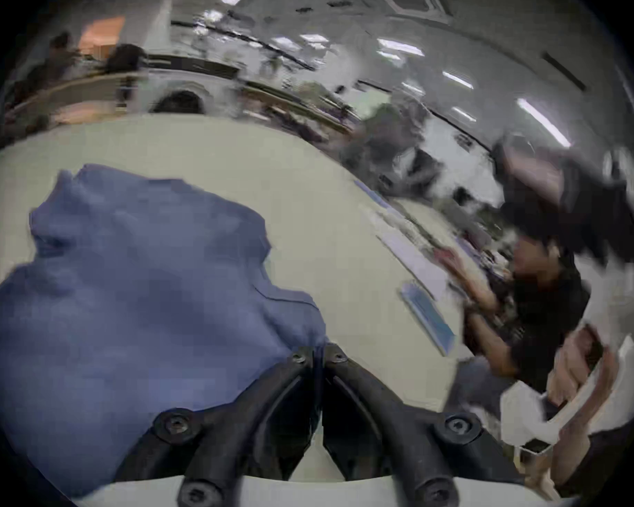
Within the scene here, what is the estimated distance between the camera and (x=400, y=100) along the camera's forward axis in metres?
0.903

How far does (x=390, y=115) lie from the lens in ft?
3.159

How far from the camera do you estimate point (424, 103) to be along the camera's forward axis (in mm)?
5577

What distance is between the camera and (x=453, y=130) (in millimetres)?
5273

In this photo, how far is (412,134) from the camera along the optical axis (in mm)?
1053

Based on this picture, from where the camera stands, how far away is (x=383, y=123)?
3.341 ft

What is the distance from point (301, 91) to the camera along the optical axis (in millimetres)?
1117
